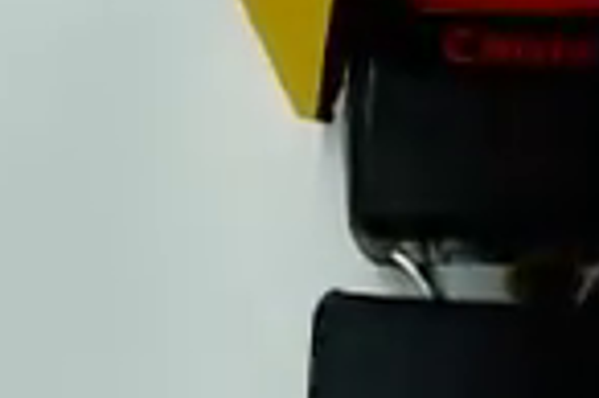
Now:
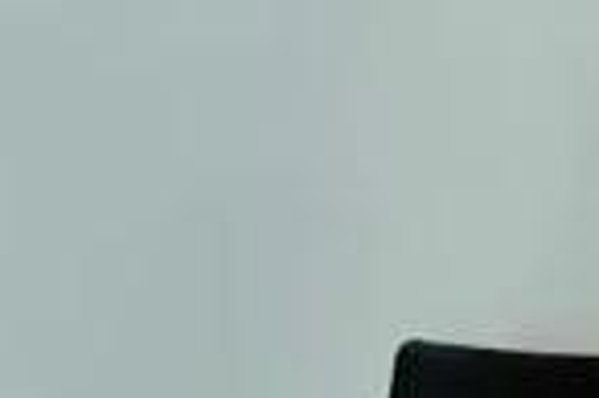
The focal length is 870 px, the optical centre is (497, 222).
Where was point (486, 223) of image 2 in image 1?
hidden
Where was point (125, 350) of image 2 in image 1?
out of view
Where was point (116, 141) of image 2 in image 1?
out of view
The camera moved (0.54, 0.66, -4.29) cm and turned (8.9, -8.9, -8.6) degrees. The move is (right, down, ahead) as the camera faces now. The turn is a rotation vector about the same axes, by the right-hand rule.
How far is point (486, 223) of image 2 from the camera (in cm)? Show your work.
Match in image 1: hidden, so can't triangulate
Depth by eye ≈ 20.1 cm
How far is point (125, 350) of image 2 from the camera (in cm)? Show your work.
Match in image 1: out of view, so can't triangulate
Depth by eye ≈ 19.6 cm
